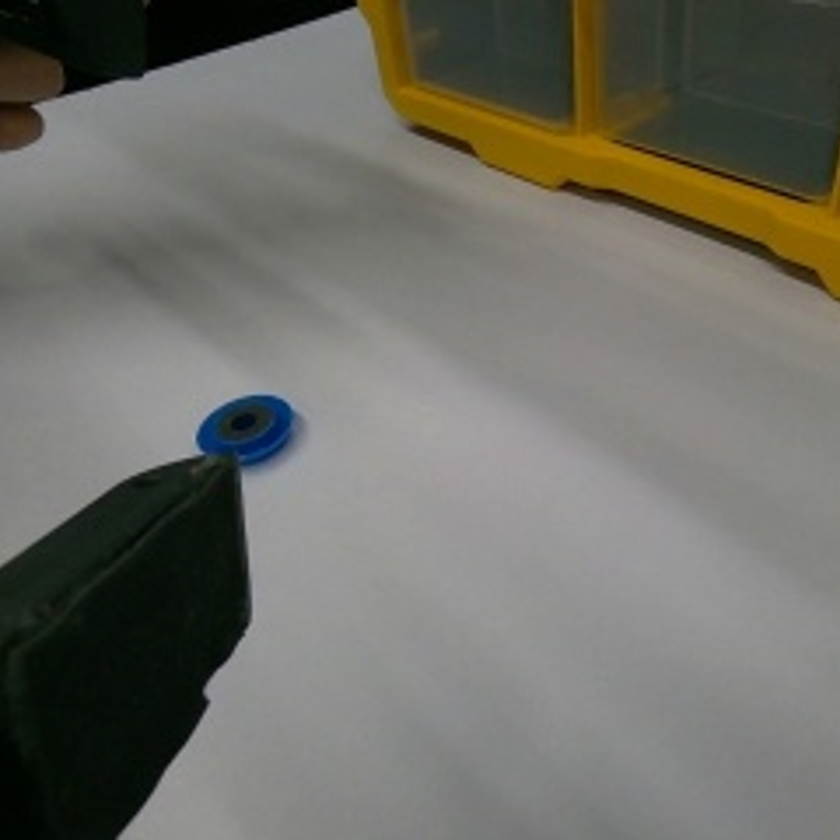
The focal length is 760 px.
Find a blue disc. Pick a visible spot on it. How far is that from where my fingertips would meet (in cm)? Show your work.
Where the fingertips would meet: at (597, 478), depth ≈ 11.2 cm
Blue disc: at (246, 428), depth ≈ 23.8 cm
Forward = object depth - fingertip depth = 23.8 - 11.2 = 12.6 cm
Right of the fingertips ≈ -10.0 cm
Down from the fingertips ≈ -0.6 cm
Straight-line distance = sqrt(forward^2 + right^2 + down^2) = sqrt(12.6^2 + (-10.0)^2 + (-0.6)^2) = 16.1 cm
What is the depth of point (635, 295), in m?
0.283
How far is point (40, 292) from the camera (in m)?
0.315
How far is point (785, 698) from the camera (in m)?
0.167
